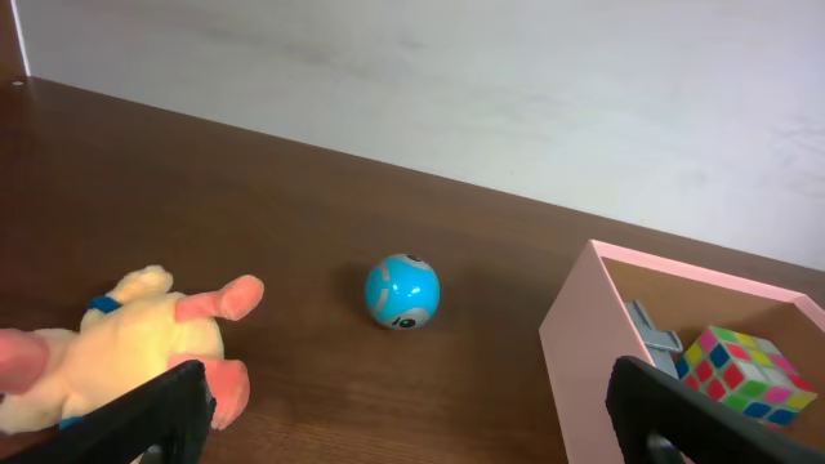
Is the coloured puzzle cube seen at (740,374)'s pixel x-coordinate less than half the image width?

no

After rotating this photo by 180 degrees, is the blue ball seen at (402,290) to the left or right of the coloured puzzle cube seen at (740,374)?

right

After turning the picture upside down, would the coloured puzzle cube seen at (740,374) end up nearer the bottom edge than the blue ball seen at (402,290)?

no

